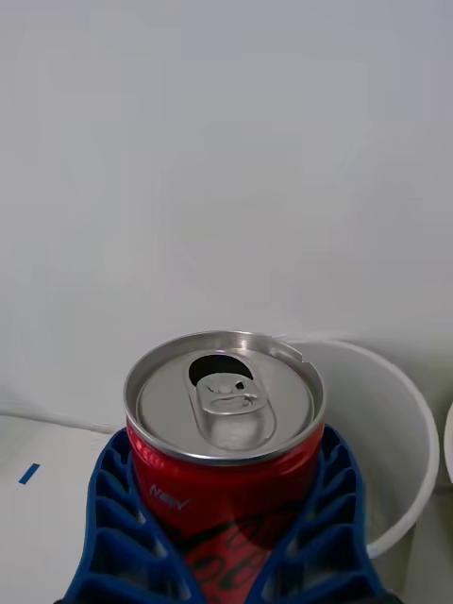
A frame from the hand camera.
How far away from the viewer does point (174,303) sit?
=> 404 millimeters.
How far away from the viewer does point (181,104) sit?
=> 291 millimeters.
How far away from the viewer does point (124,366) sit?
=> 505 millimeters.
